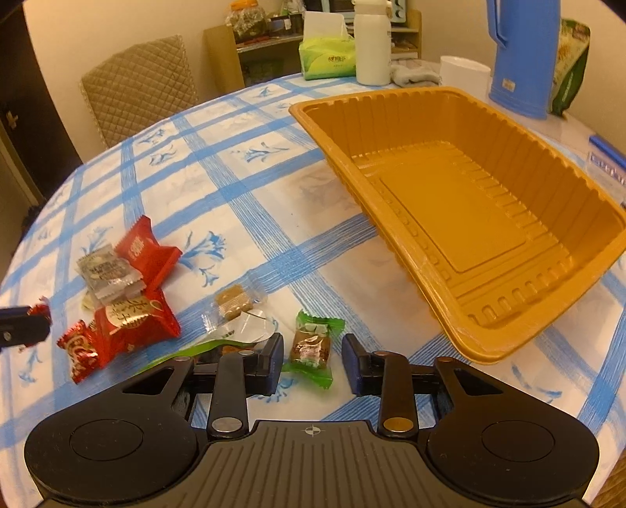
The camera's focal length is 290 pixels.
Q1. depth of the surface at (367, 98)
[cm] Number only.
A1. 26.4

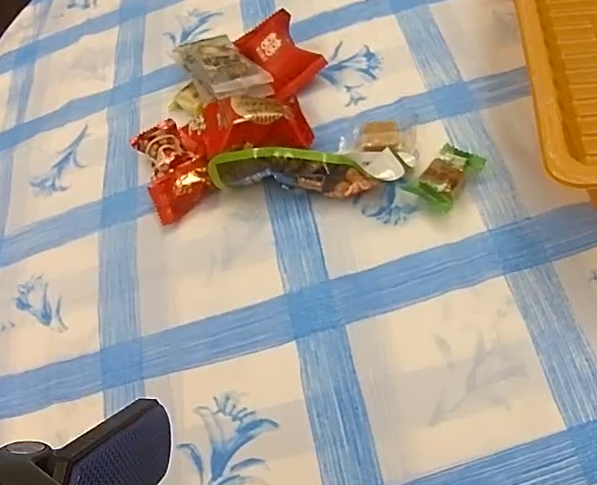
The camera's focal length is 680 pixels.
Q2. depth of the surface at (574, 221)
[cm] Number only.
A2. 34.7

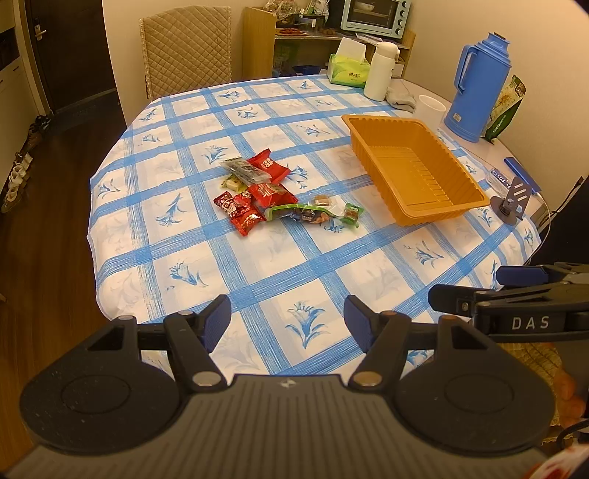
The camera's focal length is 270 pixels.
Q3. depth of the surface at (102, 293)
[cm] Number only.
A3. 32.5

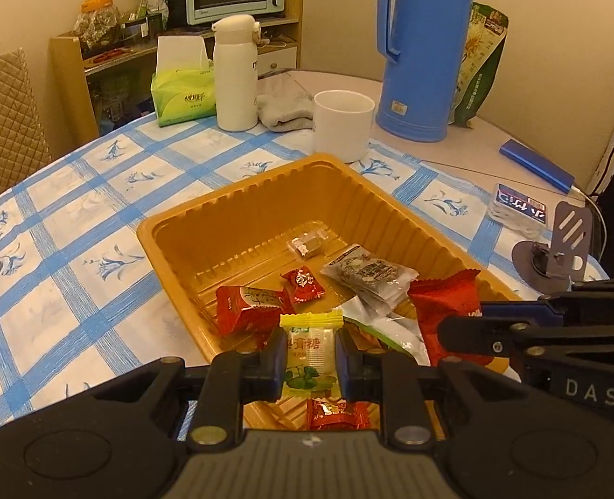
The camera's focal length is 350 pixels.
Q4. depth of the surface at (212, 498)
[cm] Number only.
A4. 4.3

